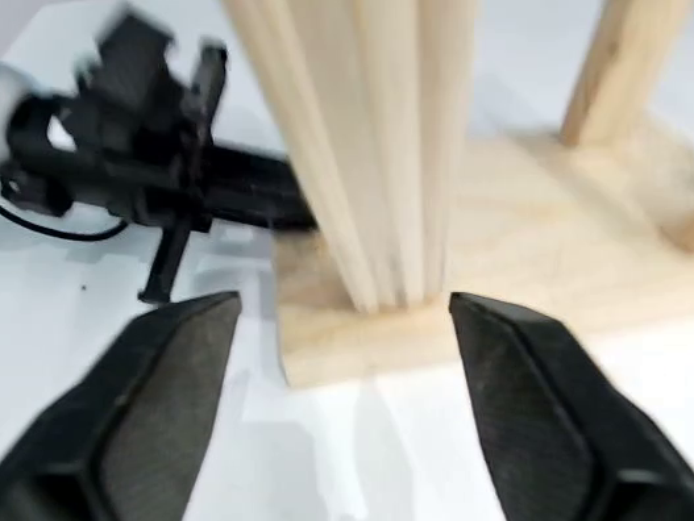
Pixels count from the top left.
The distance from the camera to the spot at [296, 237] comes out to 202 mm.
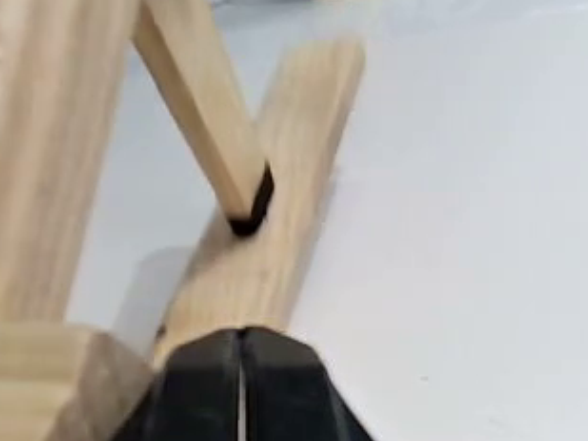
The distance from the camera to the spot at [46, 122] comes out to 123 mm.
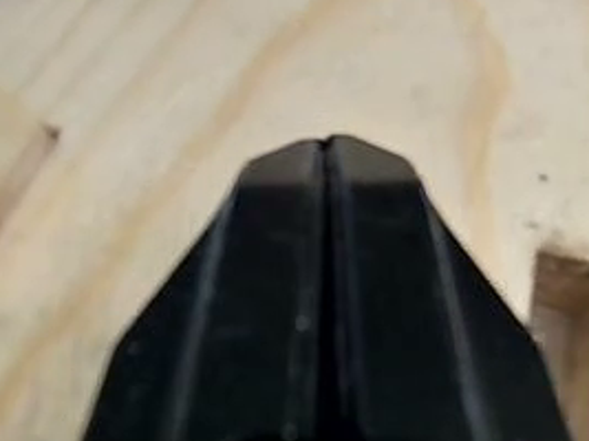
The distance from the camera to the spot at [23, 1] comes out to 131 mm.
